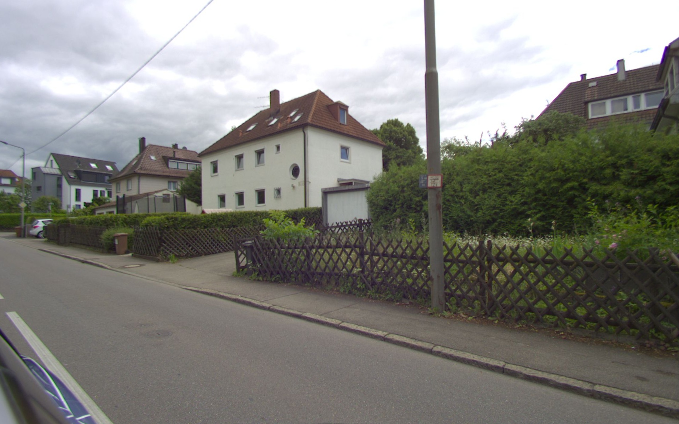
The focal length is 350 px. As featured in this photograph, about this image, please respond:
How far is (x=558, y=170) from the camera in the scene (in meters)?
7.93

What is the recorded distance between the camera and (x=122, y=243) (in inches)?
599

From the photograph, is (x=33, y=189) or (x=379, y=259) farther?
(x=33, y=189)

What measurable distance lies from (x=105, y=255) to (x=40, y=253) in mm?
5101

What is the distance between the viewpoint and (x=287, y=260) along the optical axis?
780cm

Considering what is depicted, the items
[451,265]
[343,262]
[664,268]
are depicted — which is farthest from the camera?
[343,262]

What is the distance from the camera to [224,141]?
30218 mm

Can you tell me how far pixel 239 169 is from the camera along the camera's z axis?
90.0 feet

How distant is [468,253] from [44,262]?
15721 mm

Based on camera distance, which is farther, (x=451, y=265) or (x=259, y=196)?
(x=259, y=196)

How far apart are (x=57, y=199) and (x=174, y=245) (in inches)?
2202

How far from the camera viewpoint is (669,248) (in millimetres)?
4619

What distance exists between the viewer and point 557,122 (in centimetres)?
1688

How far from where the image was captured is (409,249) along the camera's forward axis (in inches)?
285

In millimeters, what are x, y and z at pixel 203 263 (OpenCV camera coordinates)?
(-4372, 1723, 11812)

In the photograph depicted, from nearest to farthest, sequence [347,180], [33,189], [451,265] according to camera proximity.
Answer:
[451,265]
[347,180]
[33,189]

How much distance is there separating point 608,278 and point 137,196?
3906 centimetres

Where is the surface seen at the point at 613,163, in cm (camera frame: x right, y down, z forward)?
(602, -100, 760)

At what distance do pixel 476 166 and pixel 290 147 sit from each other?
15403 millimetres

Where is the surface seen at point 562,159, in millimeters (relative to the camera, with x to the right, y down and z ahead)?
(5220, -1137, 8064)

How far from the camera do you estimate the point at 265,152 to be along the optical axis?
983 inches

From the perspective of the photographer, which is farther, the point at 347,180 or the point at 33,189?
the point at 33,189

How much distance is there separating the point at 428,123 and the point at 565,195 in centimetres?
465
